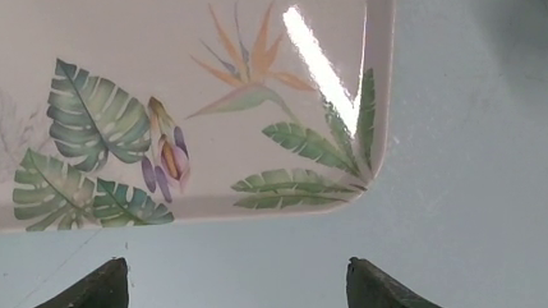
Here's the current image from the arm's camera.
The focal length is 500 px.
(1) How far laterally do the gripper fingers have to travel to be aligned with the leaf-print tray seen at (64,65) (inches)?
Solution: Left by 3.9 in
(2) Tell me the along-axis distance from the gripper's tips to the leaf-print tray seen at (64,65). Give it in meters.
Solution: 0.161 m
